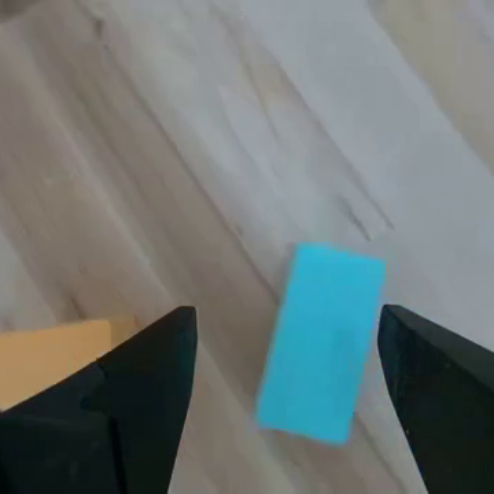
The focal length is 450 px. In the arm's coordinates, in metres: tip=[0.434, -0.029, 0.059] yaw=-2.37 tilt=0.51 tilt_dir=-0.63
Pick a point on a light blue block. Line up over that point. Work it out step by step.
Light blue block: pixel (321, 340)
Spot straight below the gripper: (290, 324)
Offset right in the image ~ 0.010 m
Offset up in the image ~ -0.006 m
Image right, in the arm's axes = (cos(yaw), sin(yaw)) = (cos(-2.37), sin(-2.37)) = (-0.717, -0.697)
Image up, in the arm's axes = (-sin(yaw), cos(yaw)) = (0.697, -0.717)
Move = offset right * image right + offset up * image up = 0.010 * (-0.717, -0.697) + (-0.006) * (0.697, -0.717) = (-0.011, -0.003) m
Goal = tip + move = (0.434, -0.029) + (-0.011, -0.003) = (0.423, -0.032) m
Length of the move = sqrt((-0.011)**2 + (-0.003)**2) = 0.011 m
Lined up already (within 0.02 m)? 0.011 < 0.02, so yes
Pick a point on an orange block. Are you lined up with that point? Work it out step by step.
Orange block: pixel (24, 369)
Spot straight below the gripper: (290, 324)
Offset right in the image ~ -0.087 m
Offset up in the image ~ -0.015 m
Image right, in the arm's axes = (cos(yaw), sin(yaw)) = (cos(-2.37), sin(-2.37)) = (-0.717, -0.697)
Image up, in the arm's axes = (-sin(yaw), cos(yaw)) = (0.697, -0.717)
Move = offset right * image right + offset up * image up = -0.087 * (-0.717, -0.697) + (-0.015) * (0.697, -0.717) = (0.052, 0.071) m
Goal = tip + move = (0.434, -0.029) + (0.052, 0.071) = (0.486, 0.042) m
Length of the move = sqrt(0.052**2 + 0.071**2) = 0.088 m
Lined up (within 0.02 m)? 0.088 >= 0.02, so no
